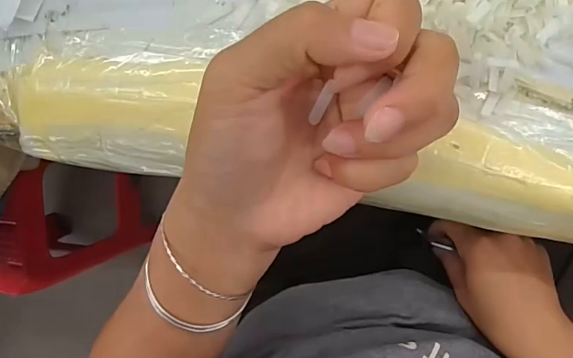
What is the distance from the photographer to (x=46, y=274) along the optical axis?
712mm

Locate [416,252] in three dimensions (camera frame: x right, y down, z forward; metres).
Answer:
(0.114, 0.063, 0.388)

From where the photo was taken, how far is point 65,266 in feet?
2.49

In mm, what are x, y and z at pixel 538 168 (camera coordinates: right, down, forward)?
(137, -11, 225)

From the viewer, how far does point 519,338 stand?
0.925ft

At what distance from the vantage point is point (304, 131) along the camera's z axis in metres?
0.20

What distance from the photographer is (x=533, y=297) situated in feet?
0.94

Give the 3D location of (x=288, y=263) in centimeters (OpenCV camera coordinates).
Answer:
(0.2, 8.4, 45.0)

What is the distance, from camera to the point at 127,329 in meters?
0.26

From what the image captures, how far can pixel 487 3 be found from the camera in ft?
0.70

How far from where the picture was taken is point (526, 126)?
0.755 ft

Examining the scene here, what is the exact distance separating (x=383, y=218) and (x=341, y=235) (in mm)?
44

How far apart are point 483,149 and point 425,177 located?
3.6 centimetres

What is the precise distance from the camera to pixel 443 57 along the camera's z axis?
16.7 centimetres
